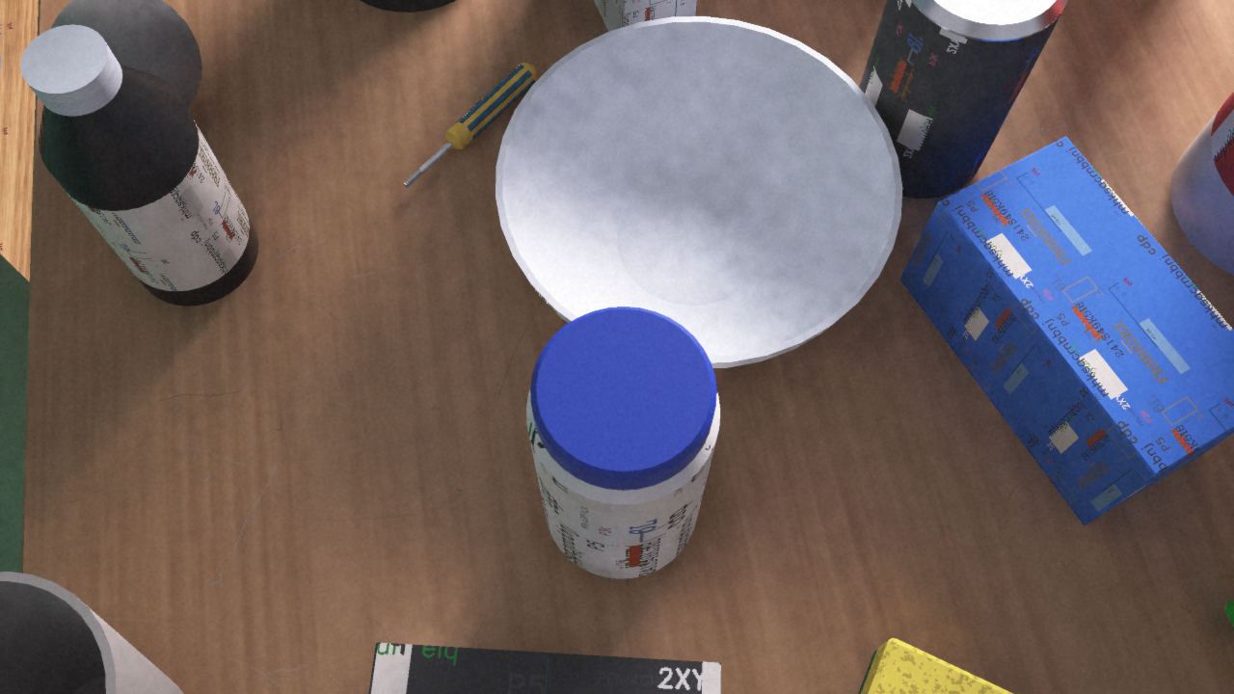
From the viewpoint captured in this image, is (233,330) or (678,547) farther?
(233,330)

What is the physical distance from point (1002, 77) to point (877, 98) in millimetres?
58

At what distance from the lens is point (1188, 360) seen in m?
0.426

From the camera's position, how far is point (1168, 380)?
0.423m

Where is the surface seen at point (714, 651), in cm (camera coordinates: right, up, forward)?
(3.9, -12.1, 44.9)

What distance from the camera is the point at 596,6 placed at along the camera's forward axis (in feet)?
1.910

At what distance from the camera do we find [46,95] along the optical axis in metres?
0.392

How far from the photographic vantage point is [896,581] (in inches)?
18.12

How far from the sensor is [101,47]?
39.8 centimetres

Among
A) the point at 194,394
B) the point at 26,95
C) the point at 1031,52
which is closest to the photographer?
the point at 1031,52

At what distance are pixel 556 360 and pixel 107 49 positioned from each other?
198 millimetres

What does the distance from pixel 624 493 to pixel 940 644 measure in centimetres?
17.3

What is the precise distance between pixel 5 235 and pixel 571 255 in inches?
53.48

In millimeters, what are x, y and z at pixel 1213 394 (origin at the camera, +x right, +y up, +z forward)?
(222, -18, 421)

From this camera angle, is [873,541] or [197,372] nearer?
[873,541]

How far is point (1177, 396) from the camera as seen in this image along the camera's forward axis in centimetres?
42.0

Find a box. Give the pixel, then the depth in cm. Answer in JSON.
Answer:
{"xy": [1076, 327], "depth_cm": 43.2}

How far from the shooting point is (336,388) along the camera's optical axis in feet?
1.622

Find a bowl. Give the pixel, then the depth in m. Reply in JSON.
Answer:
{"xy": [701, 184], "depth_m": 0.533}
